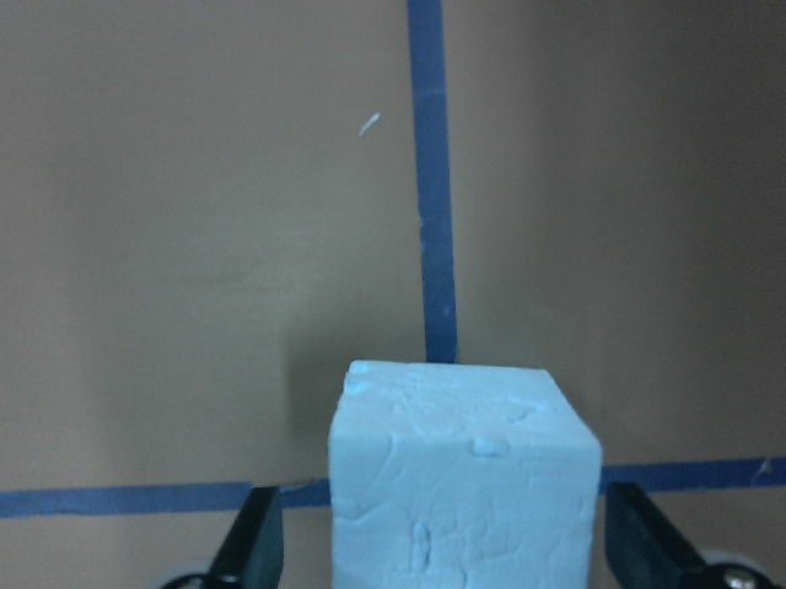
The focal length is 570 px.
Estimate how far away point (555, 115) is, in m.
0.17
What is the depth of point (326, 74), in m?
0.17
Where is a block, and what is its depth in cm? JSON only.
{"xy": [464, 466], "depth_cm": 12.1}
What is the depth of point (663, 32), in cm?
16.0
